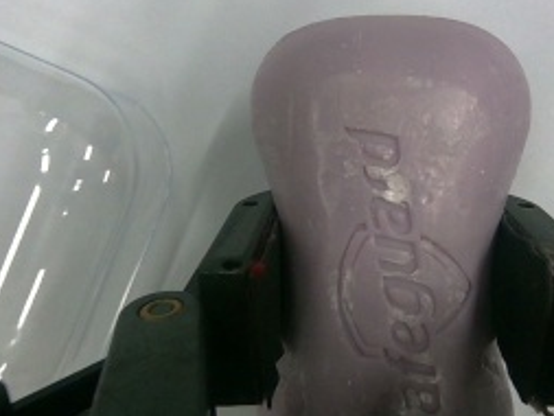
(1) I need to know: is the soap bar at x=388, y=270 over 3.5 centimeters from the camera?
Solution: yes
